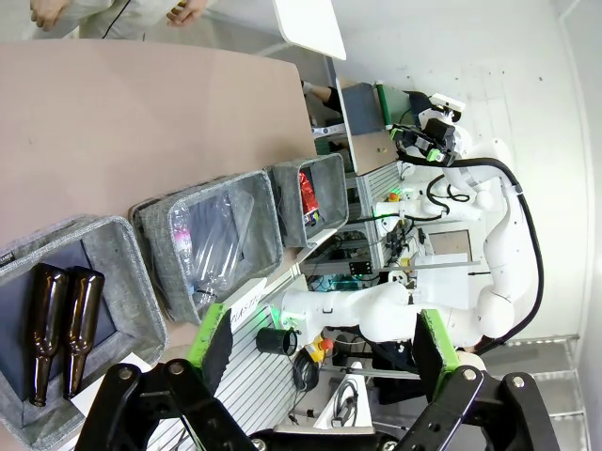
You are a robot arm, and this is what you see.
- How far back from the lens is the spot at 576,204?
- around 244.3 cm
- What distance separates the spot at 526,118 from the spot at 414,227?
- around 144.9 cm
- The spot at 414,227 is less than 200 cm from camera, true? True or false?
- false
